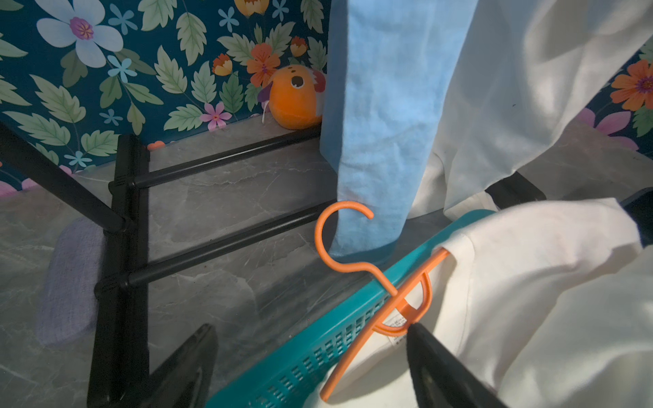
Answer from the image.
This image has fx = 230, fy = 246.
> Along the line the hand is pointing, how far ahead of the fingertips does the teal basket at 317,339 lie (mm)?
43 mm.
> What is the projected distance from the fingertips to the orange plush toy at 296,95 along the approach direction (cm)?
36.3 cm.
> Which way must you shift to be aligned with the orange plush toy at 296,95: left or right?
Left.
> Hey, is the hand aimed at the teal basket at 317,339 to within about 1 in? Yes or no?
No.
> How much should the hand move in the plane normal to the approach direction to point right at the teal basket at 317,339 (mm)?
2 mm right, 66 mm down.
